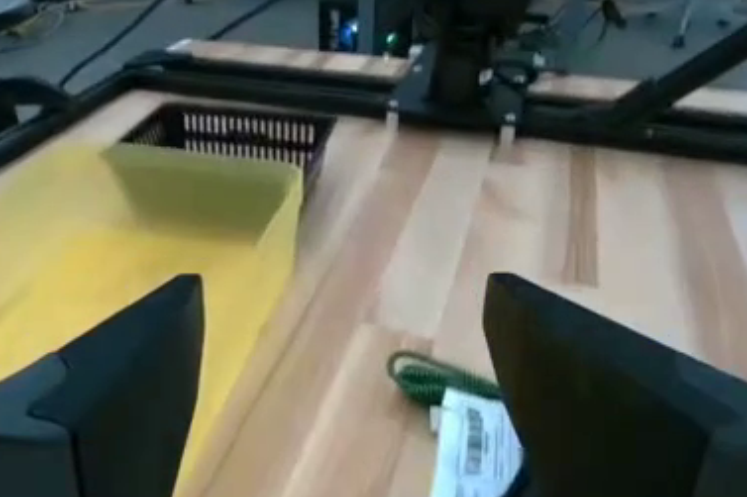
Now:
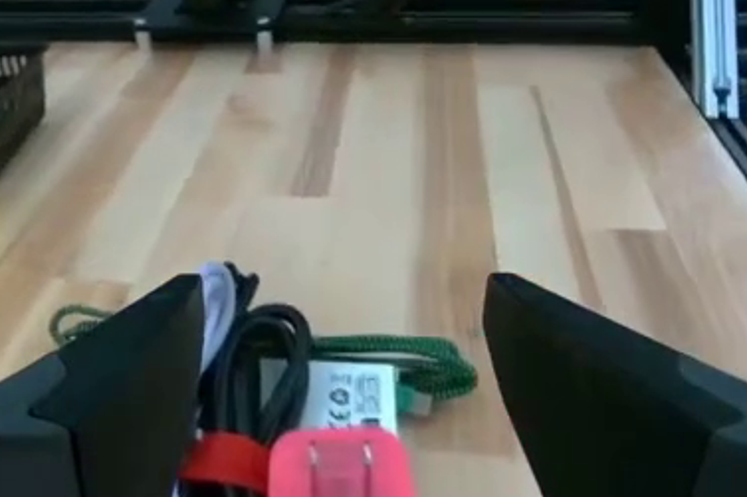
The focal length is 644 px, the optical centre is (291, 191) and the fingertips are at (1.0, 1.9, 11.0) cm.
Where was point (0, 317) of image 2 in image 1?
[325, 351]
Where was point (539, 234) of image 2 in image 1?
out of view
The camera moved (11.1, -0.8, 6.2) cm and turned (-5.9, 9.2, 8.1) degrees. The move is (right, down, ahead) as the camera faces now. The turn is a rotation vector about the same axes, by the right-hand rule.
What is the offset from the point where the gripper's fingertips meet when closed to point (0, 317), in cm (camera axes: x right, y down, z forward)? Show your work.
Same point in image 1: (325, 351)
Lens distortion: small
With the camera's turn undone = (325, 351) rotated by (5.9, -9.2, -8.1) degrees = (239, 283)
Disparity in x = 239 - 0 = 239 px
Pixels from centre = 239 - 291 = -52 px
Depth = (focal length · move right - pixels from centre · move ahead) / disparity = (644 · 11.1 - (-52) · 6.2) / 239 = (7148.4 - (-322.4)) / 239 = 7470.8 / 239 = 31.3 cm
Right of the camera = (x - centre x) · depth / focal length = (0 - 291) · 31.3 / 644 = -14.1 cm
Down from the camera = (y - centre y) · depth / focal length = (317 - 191) · 31.3 / 644 = 6.1 cm
Offset = (right, down, depth) - fingertips = (-14.1, 6.1, 31.3) - (1.0, 1.9, 11.0) = (-15.1, 4.2, 20.3) cm
If I closed now, would that point be between the fingertips? no
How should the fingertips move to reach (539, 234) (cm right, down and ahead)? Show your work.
Same point in image 1: out of view, so can't triangulate
Estimated depth ≈ 33.6 cm
Right of the camera = (x - centre x) · depth / focal length = (539 - 291) · 33.6 / 644 = 12.9 cm
Down from the camera = (y - centre y) · depth / focal length = (234 - 191) · 33.6 / 644 = 2.2 cm
Offset = (right, down, depth) - fingertips = (12.9, 2.2, 33.6) - (1.0, 1.9, 11.0) = (11.9, 0.3, 22.6) cm
If I closed now, would that point be between the fingertips? no
